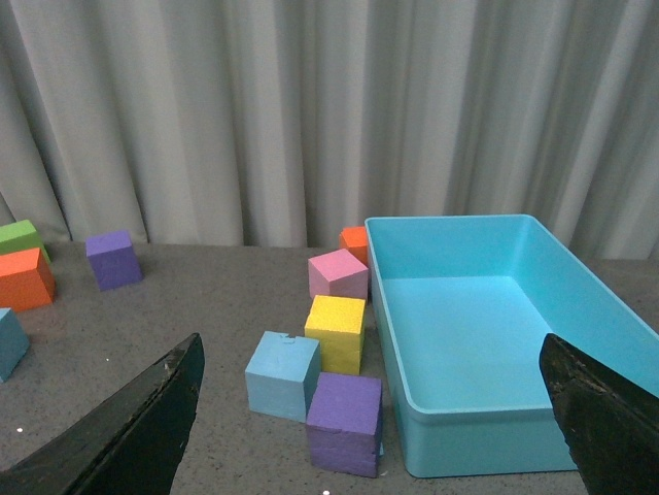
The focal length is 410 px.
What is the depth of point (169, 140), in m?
0.62
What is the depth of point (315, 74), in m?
0.62
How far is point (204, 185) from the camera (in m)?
0.65
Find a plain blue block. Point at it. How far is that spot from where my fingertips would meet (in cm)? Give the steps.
Where the fingertips would meet: pixel (362, 344), depth ≈ 10.0 cm
Plain blue block: pixel (283, 374), depth ≈ 38.7 cm
Forward = object depth - fingertip depth = 38.7 - 10.0 = 28.7 cm
Right of the fingertips ≈ -5.2 cm
Down from the fingertips ≈ 9.3 cm
Total distance = sqrt(forward^2 + right^2 + down^2) = sqrt(28.7^2 + (-5.2)^2 + 9.3^2) = 30.6 cm
